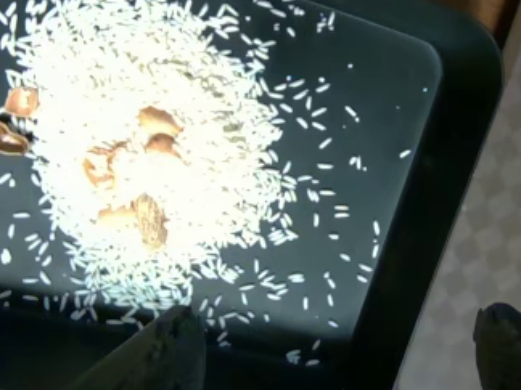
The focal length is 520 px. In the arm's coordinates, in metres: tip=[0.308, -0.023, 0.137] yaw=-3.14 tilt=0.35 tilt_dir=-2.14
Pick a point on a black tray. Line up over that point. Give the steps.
Black tray: at (407, 56)
Where the gripper would land: (271, 170)
Offset right in the picture ≈ 0.062 m
Offset up in the picture ≈ 0.050 m
Picture right, in the arm's axes = (cos(yaw), sin(yaw)) = (cos(-3.14), sin(-3.14)) = (-1.000, -0.002)
Picture up, in the arm's axes = (-sin(yaw), cos(yaw)) = (0.002, -1.000)
Move = offset right × picture right + offset up × picture up = 0.062 × (-1.000, -0.002) + 0.050 × (0.002, -1.000) = (-0.062, -0.050) m
Target = tip + move = (0.308, -0.023) + (-0.062, -0.050) = (0.246, -0.073) m
Distance to move = √((-0.062)² + (-0.050)²) = 0.080 m
Lined up before the move (within 0.02 m)? 0.080 ≥ 0.02, so no
